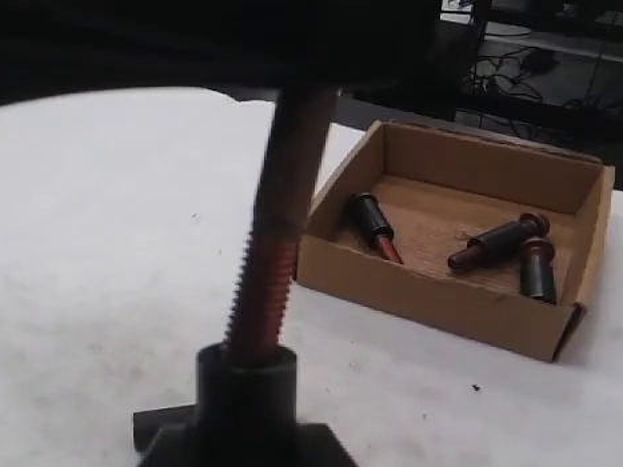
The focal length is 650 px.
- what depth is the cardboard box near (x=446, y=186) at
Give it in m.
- 0.472 meters
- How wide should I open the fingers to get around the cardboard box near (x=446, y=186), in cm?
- 15.6 centimeters
